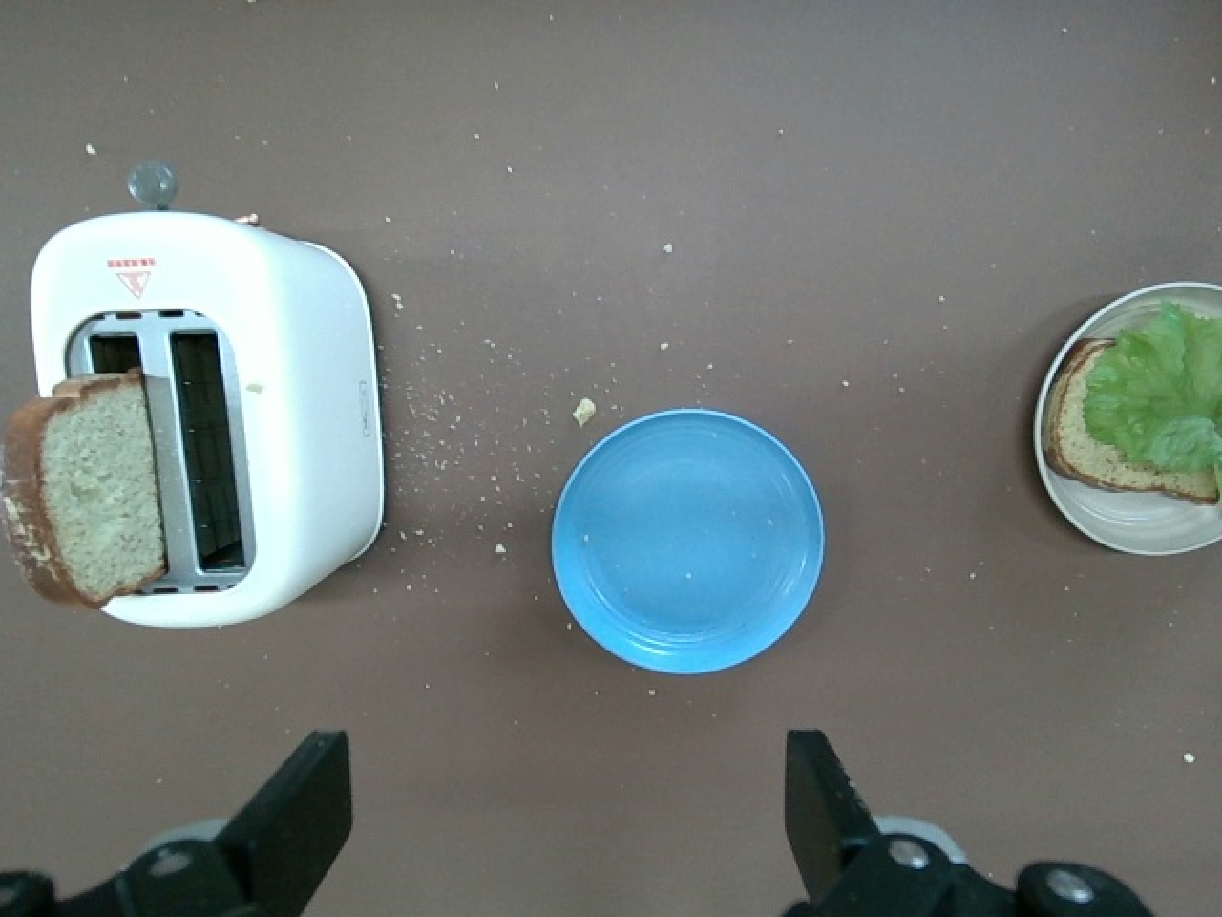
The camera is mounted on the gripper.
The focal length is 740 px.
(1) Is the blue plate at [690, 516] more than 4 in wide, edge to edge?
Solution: yep
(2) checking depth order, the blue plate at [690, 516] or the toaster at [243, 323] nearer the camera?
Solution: toaster
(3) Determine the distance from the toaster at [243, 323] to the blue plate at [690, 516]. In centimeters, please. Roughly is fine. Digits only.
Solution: 32
